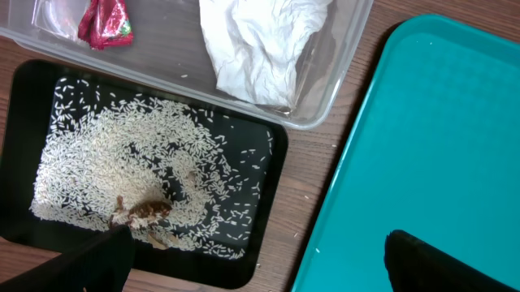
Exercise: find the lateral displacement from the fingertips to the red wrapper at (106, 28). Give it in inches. Left 6.1 in.
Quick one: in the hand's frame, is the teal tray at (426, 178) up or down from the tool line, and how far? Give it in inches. Down 3.9 in.
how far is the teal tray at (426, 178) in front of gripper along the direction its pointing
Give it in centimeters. About 19.1 cm.
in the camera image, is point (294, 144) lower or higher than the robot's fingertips Higher.
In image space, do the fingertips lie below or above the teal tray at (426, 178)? Below.
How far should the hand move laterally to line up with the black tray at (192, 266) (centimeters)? Left 8.2 cm.
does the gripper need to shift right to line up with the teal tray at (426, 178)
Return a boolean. True
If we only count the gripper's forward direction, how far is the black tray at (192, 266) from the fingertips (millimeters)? About 149 mm.
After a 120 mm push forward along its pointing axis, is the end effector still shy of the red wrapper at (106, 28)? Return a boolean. True
